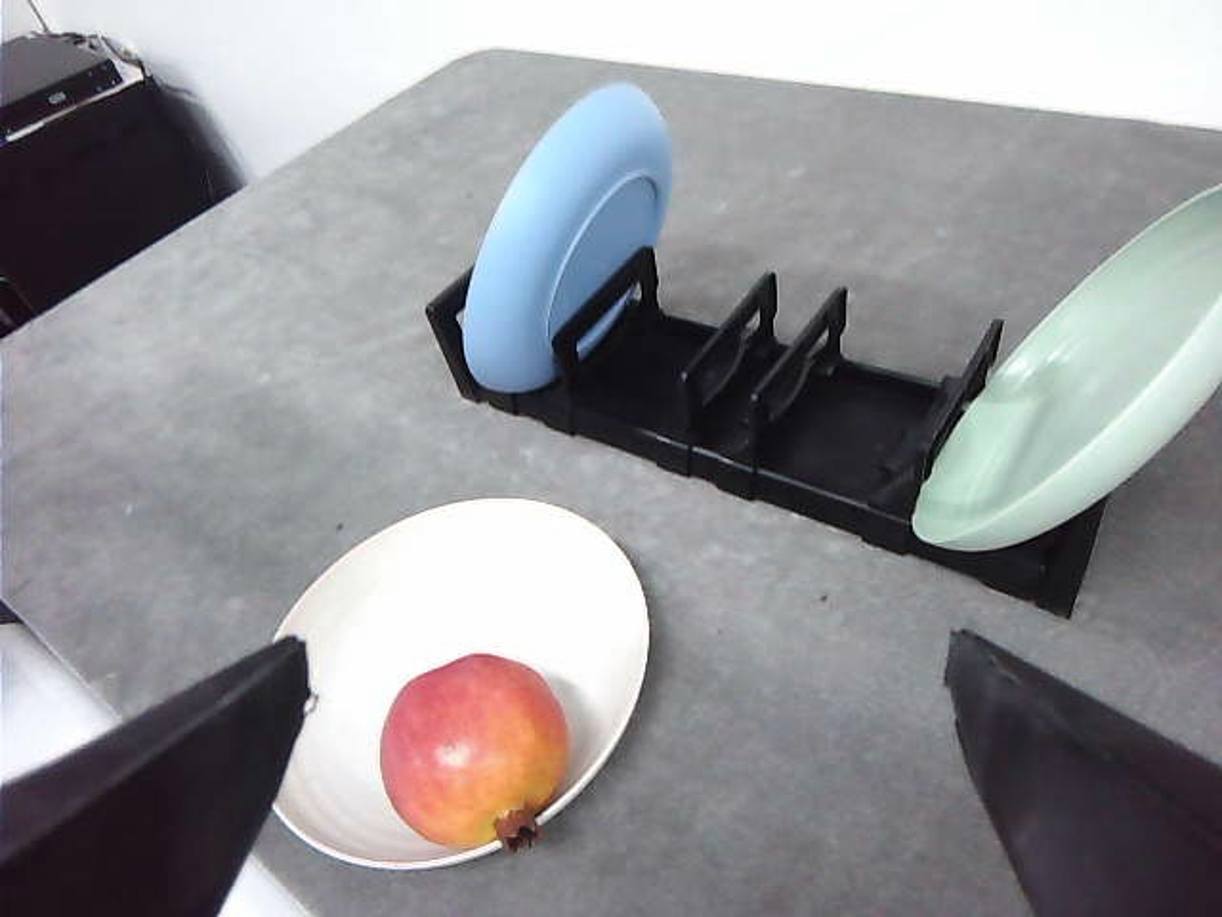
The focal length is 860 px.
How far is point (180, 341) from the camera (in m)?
0.735
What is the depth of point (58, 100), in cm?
146.3
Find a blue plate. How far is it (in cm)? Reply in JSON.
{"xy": [587, 195], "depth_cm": 46.3}
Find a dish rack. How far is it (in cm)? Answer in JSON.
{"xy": [799, 428], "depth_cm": 52.4}
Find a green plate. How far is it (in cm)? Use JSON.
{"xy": [1121, 363], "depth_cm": 41.3}
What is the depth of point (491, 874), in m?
0.379
